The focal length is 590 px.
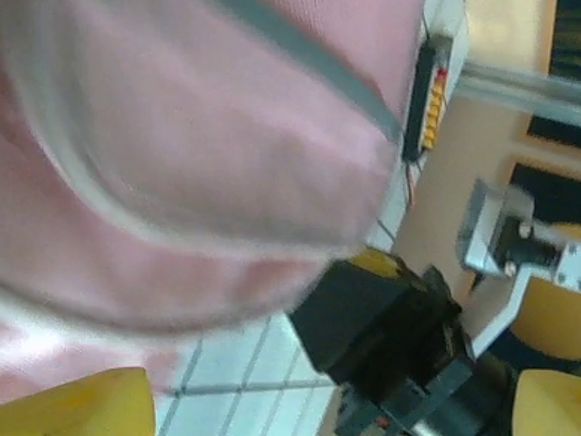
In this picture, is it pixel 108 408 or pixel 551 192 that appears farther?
pixel 551 192

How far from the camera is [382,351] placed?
0.917 ft

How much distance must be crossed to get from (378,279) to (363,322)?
0.071 ft

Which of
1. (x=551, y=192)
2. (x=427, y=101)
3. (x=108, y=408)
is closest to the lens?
(x=108, y=408)

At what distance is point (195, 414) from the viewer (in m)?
0.447

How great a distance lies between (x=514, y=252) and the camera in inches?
10.27

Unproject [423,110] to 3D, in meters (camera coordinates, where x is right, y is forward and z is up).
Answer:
(0.150, 0.655, 0.122)

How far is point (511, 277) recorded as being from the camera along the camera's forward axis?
0.872ft

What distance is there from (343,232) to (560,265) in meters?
0.098

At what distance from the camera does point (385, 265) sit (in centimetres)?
29.0

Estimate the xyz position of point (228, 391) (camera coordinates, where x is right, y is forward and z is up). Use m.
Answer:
(-0.049, 0.485, -0.138)

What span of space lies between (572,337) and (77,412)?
0.796m

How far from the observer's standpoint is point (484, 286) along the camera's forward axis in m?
0.281

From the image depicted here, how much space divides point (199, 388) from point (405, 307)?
0.718 ft

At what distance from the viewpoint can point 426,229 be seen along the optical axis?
83.7 centimetres

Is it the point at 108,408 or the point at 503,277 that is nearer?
the point at 108,408

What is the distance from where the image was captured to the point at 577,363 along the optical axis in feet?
2.461

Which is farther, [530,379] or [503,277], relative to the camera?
[503,277]

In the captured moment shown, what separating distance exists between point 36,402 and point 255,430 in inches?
20.38

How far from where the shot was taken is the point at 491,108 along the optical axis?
0.860 meters

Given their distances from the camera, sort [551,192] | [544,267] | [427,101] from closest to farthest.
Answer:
[544,267] → [427,101] → [551,192]

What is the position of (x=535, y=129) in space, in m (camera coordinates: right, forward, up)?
(0.356, 0.835, 0.128)

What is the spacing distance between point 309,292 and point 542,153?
0.660 m
